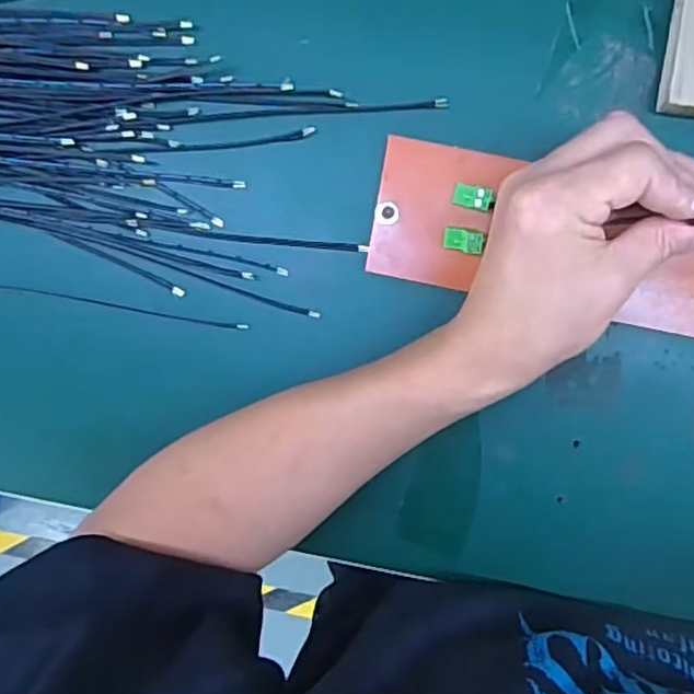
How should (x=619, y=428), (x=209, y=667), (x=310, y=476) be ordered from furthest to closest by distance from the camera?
(x=619, y=428) → (x=310, y=476) → (x=209, y=667)

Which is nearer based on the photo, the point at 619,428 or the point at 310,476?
the point at 310,476

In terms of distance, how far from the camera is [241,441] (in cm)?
35.3

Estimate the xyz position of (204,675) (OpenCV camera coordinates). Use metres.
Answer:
(-0.057, 0.133, 0.273)

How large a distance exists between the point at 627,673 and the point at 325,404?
7.76 inches

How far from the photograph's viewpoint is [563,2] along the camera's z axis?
366mm

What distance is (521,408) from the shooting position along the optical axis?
39.0 centimetres

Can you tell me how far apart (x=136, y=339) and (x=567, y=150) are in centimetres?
26.7

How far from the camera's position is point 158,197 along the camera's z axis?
0.41 m

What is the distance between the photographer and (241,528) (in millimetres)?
347

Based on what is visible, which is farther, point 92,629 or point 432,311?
point 432,311

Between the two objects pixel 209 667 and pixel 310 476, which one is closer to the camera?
pixel 209 667

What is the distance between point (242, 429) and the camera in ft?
1.18

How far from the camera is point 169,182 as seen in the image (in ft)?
1.33

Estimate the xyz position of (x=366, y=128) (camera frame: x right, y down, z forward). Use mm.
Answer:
(12, -114, 382)

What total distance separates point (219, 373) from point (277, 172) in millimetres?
119

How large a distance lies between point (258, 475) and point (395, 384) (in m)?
0.08

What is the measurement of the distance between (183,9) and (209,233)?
0.11 m

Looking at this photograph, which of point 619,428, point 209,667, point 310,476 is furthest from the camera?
point 619,428

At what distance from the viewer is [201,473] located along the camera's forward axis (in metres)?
0.35

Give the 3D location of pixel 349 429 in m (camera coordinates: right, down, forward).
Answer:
(0.002, 0.042, 0.339)

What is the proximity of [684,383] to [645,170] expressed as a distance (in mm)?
144

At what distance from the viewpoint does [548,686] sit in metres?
0.28
